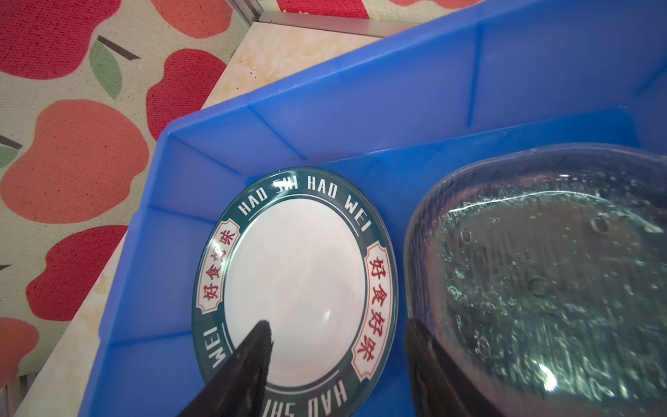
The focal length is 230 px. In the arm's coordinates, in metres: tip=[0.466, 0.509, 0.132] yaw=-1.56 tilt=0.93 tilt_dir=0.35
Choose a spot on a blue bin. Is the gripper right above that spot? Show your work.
Blue bin: at (512, 75)
Where the gripper would land: (375, 319)
Offset right in the picture ≈ 0.098 m
Offset up in the picture ≈ 0.125 m
Picture right, in the arm's axes = (cos(yaw), sin(yaw)) = (cos(-1.56), sin(-1.56)) = (0.011, -1.000)
Picture up, in the arm's axes = (-sin(yaw), cos(yaw)) = (1.000, 0.011)
Move = offset right × picture right + offset up × picture up = 0.098 × (0.011, -1.000) + 0.125 × (1.000, 0.011) = (0.126, -0.097) m
Target = tip + move = (0.466, 0.509) + (0.126, -0.097) = (0.592, 0.412) m
Length of the move = √(0.126² + (-0.097)²) = 0.159 m
Lined up (within 0.02 m)? 0.159 ≥ 0.02, so no
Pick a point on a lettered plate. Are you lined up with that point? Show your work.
Lettered plate: at (297, 264)
Where the gripper would land: (375, 319)
Offset right in the picture ≈ -0.069 m
Offset up in the picture ≈ 0.038 m
Picture right, in the arm's axes = (cos(yaw), sin(yaw)) = (cos(-1.56), sin(-1.56)) = (0.011, -1.000)
Picture up, in the arm's axes = (-sin(yaw), cos(yaw)) = (1.000, 0.011)
Move = offset right × picture right + offset up × picture up = -0.069 × (0.011, -1.000) + 0.038 × (1.000, 0.011) = (0.037, 0.069) m
Target = tip + move = (0.466, 0.509) + (0.037, 0.069) = (0.503, 0.578) m
Length of the move = √(0.037² + 0.069²) = 0.078 m
Lined up (within 0.02 m)? 0.078 ≥ 0.02, so no
